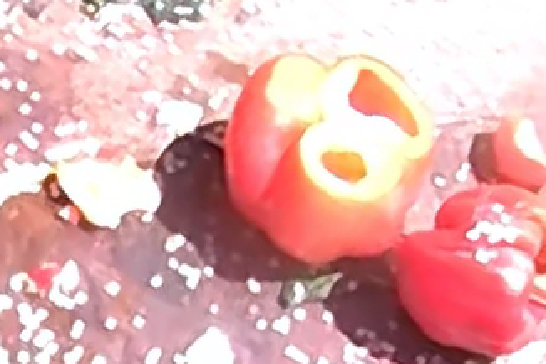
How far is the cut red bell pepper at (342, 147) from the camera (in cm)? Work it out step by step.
Opposite edges: (223, 148), (433, 148)
True span: about 9.4 cm
Span in pixels = 433 - 223 = 210 px
Focal length: about 1170 px
Distance from the camera = focal length * true span / span in pixels = 1170 * 9.4 / 210 = 52.4 cm
